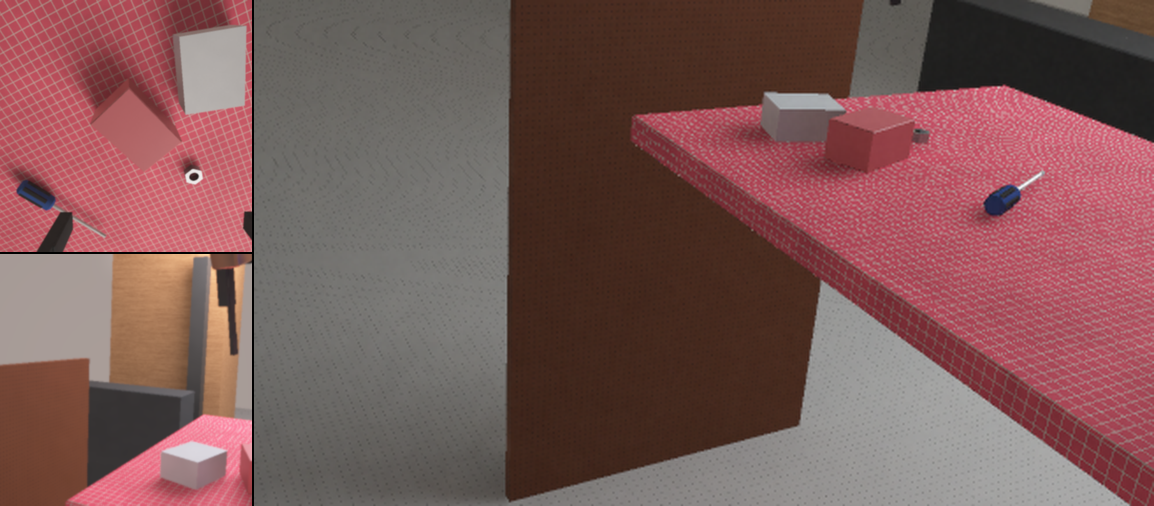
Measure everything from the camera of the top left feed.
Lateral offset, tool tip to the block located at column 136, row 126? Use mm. left 11 mm
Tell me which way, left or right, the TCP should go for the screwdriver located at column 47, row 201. left
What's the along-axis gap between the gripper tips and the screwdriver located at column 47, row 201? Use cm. 16.1 cm
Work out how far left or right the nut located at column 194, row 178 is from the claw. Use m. right 0.060 m
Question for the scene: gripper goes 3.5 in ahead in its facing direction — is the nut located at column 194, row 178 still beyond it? yes
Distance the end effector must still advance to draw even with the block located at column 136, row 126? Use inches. 4.5 in
